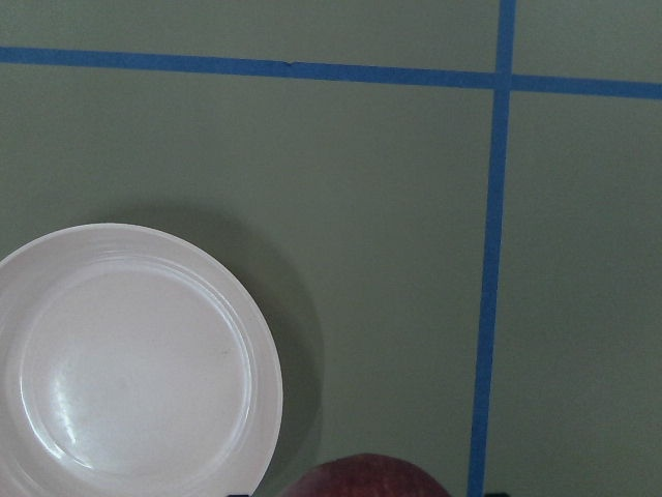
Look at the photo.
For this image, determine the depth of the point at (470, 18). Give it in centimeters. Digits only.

29.8

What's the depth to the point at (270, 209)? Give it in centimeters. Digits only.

30.4

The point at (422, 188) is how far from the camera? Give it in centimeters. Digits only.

30.3

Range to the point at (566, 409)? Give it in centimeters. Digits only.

30.7

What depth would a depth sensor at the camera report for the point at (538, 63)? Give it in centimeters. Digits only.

30.0

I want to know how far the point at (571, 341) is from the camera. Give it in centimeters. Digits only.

30.6

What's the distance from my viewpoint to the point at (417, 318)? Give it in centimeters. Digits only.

30.6

